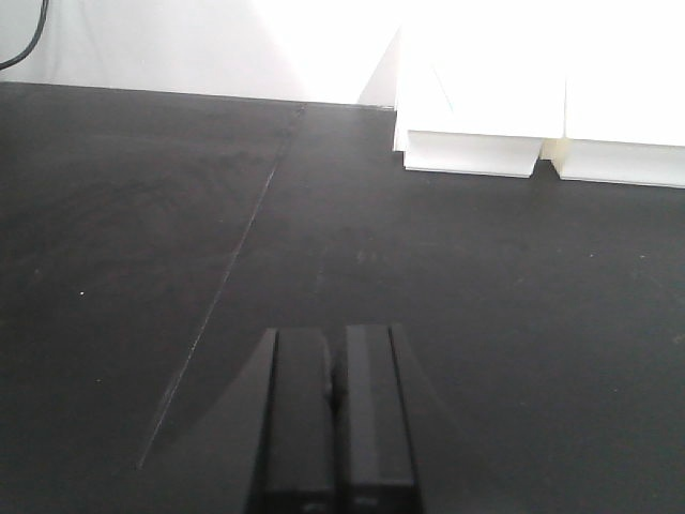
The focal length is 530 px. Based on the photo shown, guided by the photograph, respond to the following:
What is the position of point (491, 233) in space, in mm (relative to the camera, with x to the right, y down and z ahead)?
(137, 1, 450)

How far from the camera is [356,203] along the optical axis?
48.9 cm

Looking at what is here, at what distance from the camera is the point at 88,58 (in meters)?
0.742

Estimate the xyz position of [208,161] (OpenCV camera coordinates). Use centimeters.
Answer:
(-13.0, -7.6, 55.9)

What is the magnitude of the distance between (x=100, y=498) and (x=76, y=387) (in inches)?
2.74

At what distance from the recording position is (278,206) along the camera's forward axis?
48.1cm

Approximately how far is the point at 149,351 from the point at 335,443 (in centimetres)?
26.6

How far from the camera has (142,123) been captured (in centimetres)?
63.6

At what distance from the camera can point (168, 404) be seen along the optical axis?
290 mm

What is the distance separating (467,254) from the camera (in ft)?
1.385

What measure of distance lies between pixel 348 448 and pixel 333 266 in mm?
325

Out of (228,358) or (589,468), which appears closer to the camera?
(589,468)

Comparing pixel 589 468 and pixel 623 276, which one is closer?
pixel 589 468

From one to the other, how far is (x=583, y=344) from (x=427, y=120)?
0.842 ft

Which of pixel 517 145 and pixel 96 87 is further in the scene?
pixel 96 87

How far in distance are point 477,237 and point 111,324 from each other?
289 mm

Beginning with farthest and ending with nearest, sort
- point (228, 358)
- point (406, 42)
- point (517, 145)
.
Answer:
1. point (406, 42)
2. point (517, 145)
3. point (228, 358)

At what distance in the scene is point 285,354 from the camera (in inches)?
4.02

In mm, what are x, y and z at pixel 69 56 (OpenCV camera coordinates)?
(-366, -247, 744)

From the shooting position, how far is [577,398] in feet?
0.996

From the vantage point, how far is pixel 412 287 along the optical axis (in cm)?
38.5

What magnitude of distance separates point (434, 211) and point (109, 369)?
297mm

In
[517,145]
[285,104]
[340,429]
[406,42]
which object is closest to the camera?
[340,429]
